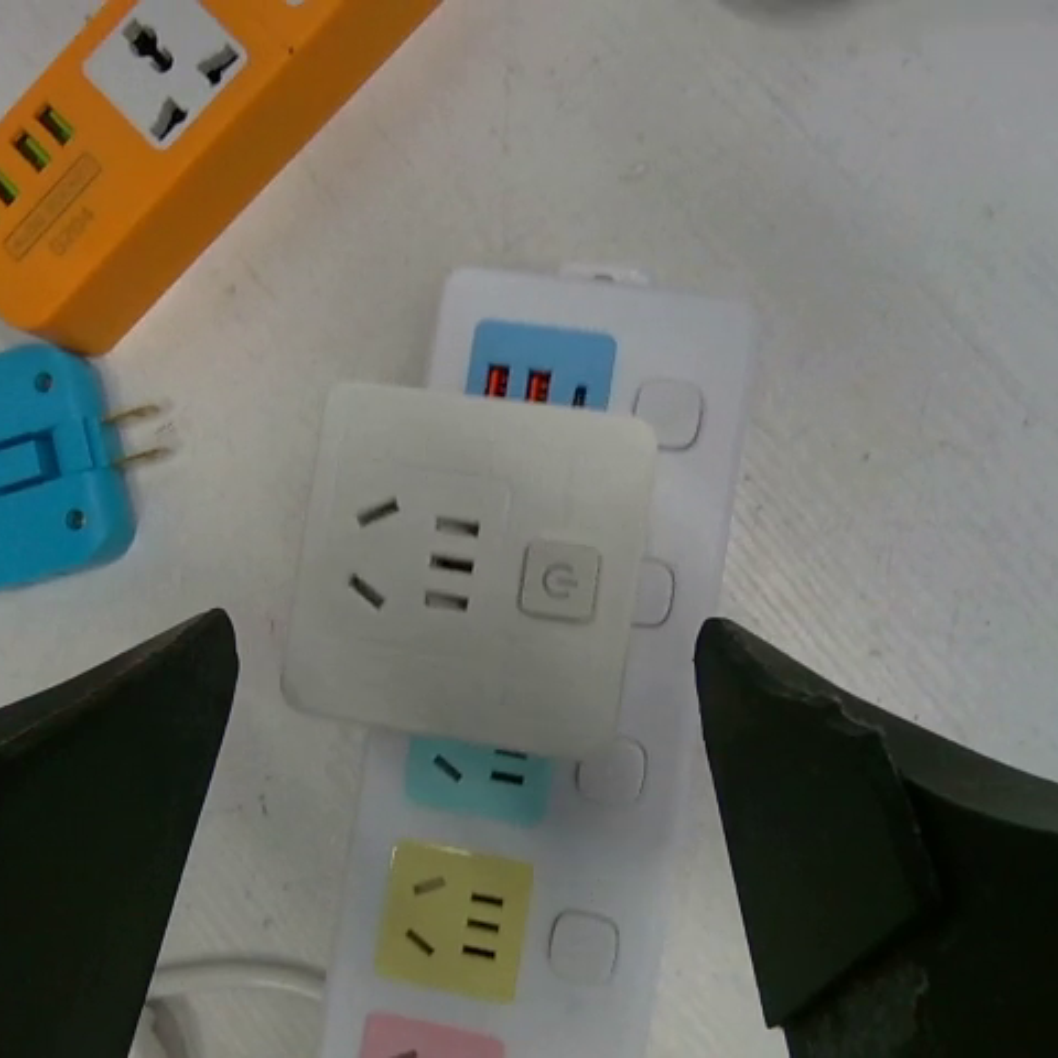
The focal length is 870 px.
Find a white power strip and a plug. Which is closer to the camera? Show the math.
White power strip: at (505, 898), depth: about 20.3 cm
Plug: at (477, 527), depth: about 14.7 cm
Depths: 14.7 < 20.3
Closer to the camera: plug
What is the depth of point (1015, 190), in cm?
22.1
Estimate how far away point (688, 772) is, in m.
0.204
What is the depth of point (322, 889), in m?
0.244
